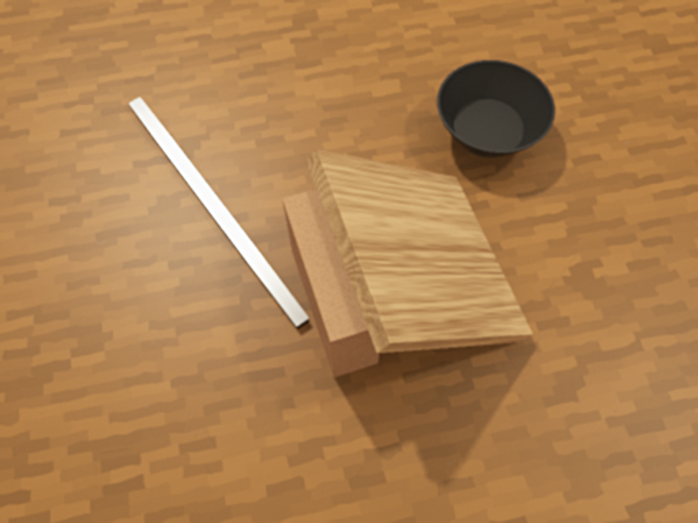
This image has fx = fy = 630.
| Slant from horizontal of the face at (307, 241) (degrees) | 1 deg |
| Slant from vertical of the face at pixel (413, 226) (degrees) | 53 deg |
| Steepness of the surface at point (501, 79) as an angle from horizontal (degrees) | 60 deg |
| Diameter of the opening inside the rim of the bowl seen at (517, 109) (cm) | 9.4 cm |
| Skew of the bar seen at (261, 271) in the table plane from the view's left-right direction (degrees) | 53 deg |
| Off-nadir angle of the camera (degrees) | 26 deg |
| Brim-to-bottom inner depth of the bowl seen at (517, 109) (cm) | 2.9 cm |
